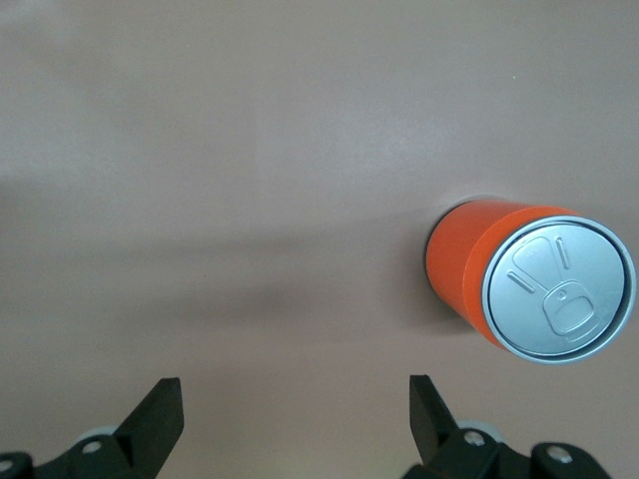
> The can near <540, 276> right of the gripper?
yes
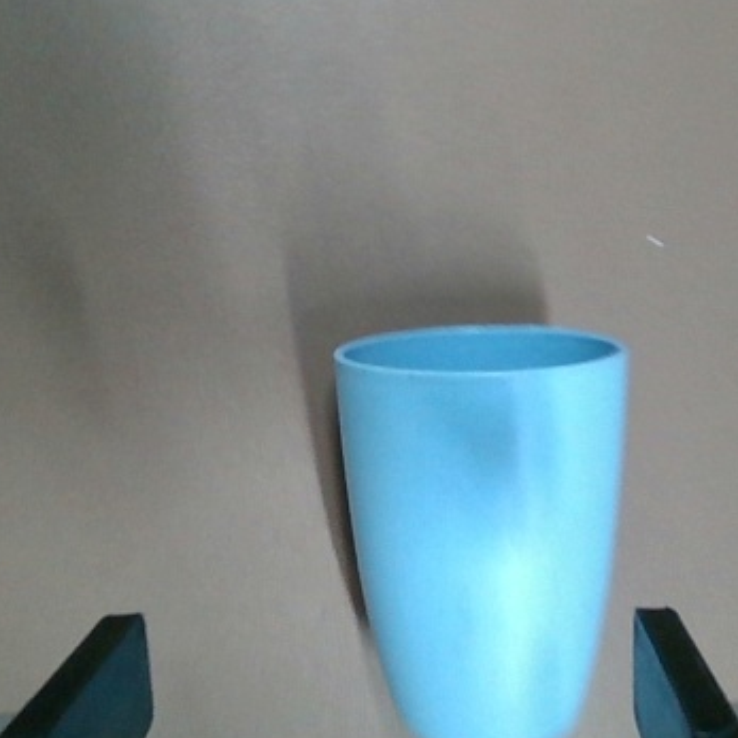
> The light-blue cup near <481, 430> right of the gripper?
yes
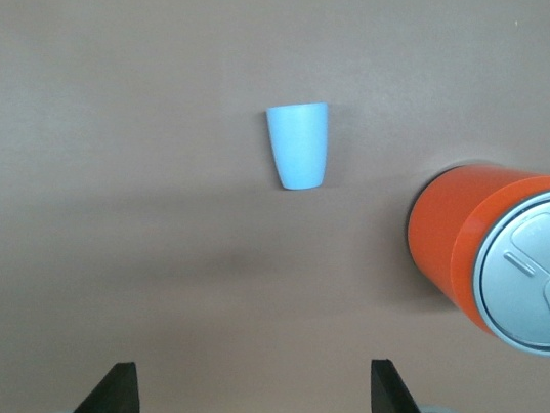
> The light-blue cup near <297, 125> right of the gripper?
yes
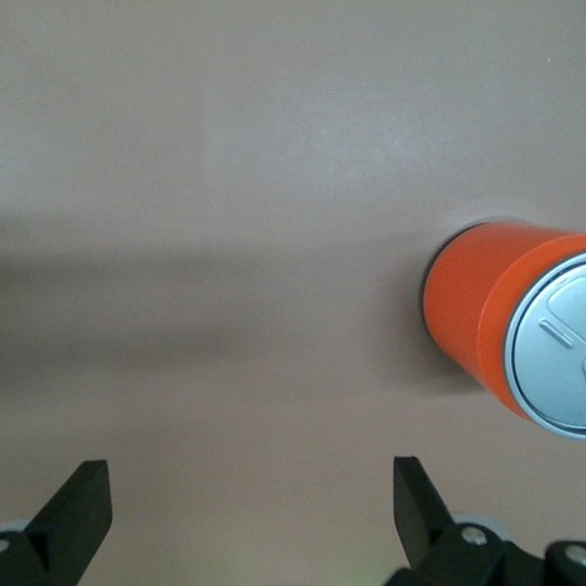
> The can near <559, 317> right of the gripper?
yes
